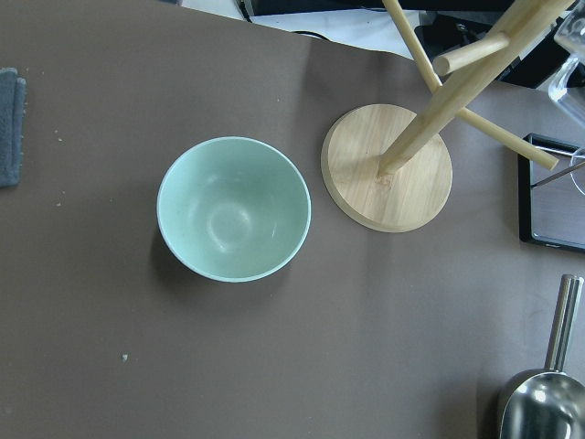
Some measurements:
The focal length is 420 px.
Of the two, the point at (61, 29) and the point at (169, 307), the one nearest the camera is the point at (169, 307).
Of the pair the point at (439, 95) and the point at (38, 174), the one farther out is the point at (38, 174).
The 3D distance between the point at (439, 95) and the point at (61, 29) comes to forty centimetres.
